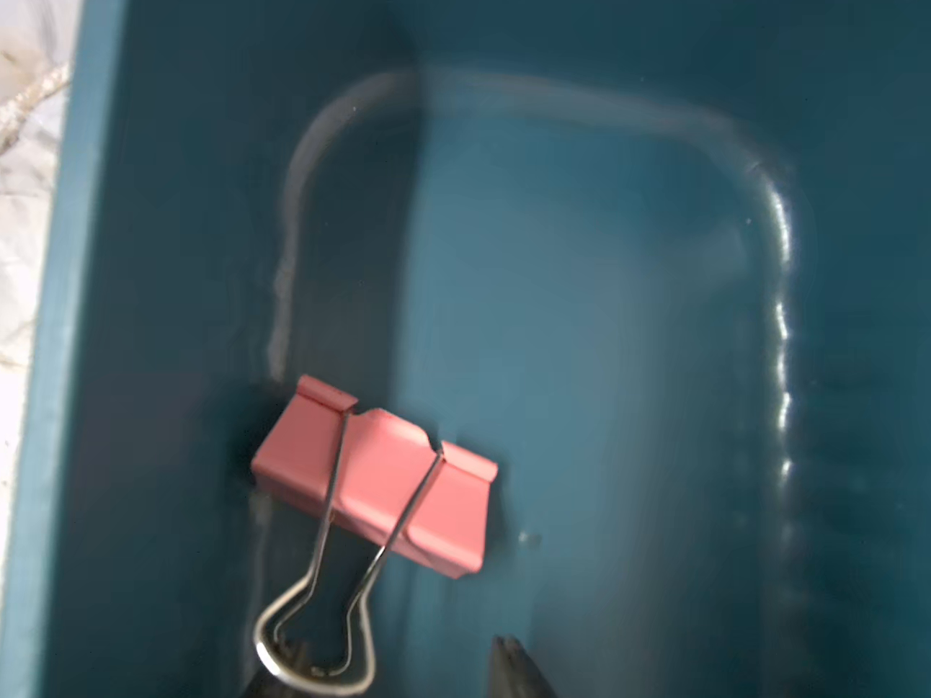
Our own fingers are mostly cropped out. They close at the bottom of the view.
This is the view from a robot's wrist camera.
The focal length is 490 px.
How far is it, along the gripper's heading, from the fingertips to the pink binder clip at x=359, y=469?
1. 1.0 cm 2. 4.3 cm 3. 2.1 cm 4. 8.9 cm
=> 3.
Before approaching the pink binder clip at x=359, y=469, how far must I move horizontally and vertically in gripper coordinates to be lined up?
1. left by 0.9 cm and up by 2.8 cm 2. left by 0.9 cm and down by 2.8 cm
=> 1.
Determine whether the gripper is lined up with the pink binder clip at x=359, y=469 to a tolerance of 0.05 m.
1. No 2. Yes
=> 2.
